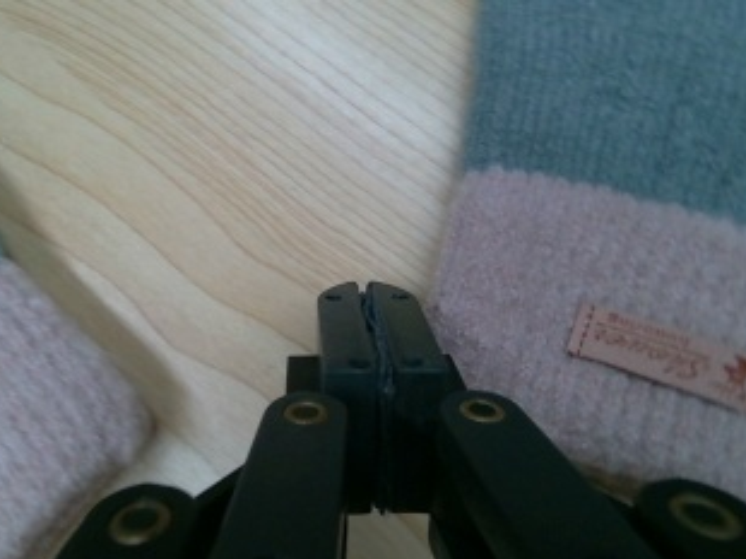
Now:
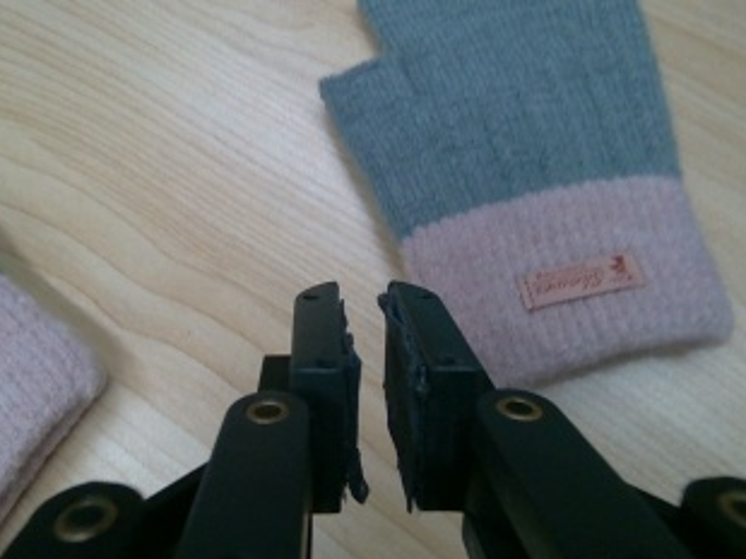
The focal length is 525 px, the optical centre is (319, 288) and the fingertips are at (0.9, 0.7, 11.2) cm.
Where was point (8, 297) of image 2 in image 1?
[15, 298]
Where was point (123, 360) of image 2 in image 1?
[175, 396]
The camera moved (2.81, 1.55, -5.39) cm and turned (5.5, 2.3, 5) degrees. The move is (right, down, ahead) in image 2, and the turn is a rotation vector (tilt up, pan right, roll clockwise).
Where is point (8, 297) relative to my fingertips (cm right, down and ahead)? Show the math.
Match in image 1: (15, 298)
Lens distortion: small
Without the rotation = (15, 298) rotated by (-5.5, -2.3, -5) degrees = (-12, 378)
Parallax in y = 378 - 297 = 81 px
Pixels from centre = 378 - 288 = 90 px
Depth = (focal length × move down - pixels from centre × move ahead) / parallax = (525 × 1.55 - 90 × (-5.39)) / 81 = (813.75 - (-485.1)) / 81 = 1298.85 / 81 = 16.0 cm
Right of the camera = (x - centre x) × depth / focal length = (8 - 319) × 16.0 / 525 = -9.5 cm
Down from the camera = (y - centre y) × depth / focal length = (297 - 288) × 16.0 / 525 = 0.3 cm
Offset = (right, down, depth) - fingertips = (-9.5, 0.3, 16.0) - (0.9, 0.7, 11.2) = (-10.4, -0.4, 4.8) cm
Between the fingers? no
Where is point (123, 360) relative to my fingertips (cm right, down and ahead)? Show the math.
Match in image 1: (175, 396)
Lens distortion: small
Without the rotation = (175, 396) rotated by (-5.5, -2.3, -5) degrees = (161, 465)
Parallax in y = 465 - 360 = 105 px
Pixels from centre = 465 - 288 = 177 px
Depth = (focal length × move down - pixels from centre × move ahead) / parallax = (525 × 1.55 - 177 × (-5.39)) / 105 = (813.75 - (-954.03)) / 105 = 1767.78 / 105 = 16.8 cm
Right of the camera = (x - centre x) × depth / focal length = (123 - 319) × 16.8 / 525 = -6.3 cm
Down from the camera = (y - centre y) × depth / focal length = (360 - 288) × 16.8 / 525 = 2.3 cm
Offset = (right, down, depth) - fingertips = (-6.3, 2.3, 16.8) - (0.9, 0.7, 11.2) = (-7.2, 1.6, 5.6) cm
Between the fingers? no
